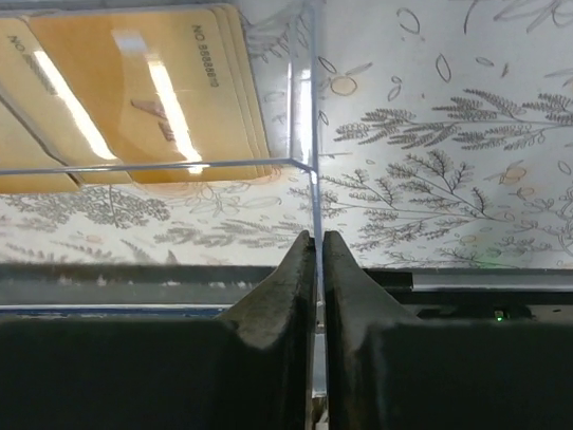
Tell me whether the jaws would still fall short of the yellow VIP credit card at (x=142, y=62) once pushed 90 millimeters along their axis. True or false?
false
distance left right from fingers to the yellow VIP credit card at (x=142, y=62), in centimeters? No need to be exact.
left: 6
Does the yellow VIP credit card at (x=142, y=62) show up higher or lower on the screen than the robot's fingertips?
higher
